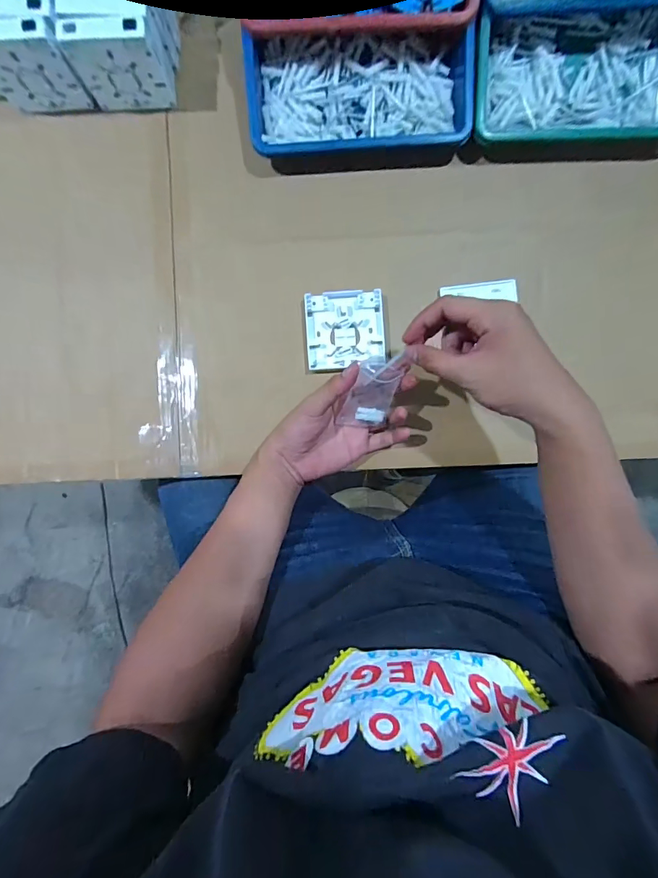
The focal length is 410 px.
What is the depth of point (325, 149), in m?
0.43
